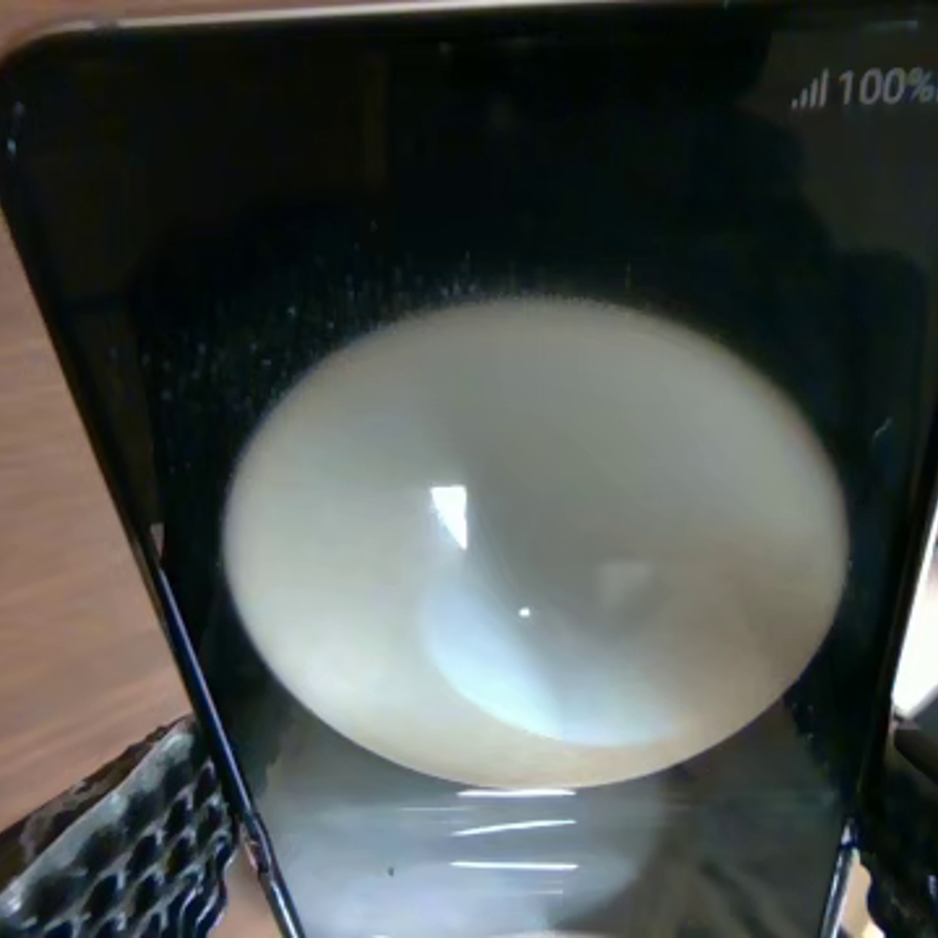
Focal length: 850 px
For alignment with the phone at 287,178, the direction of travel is left.
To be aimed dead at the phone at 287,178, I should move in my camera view up.
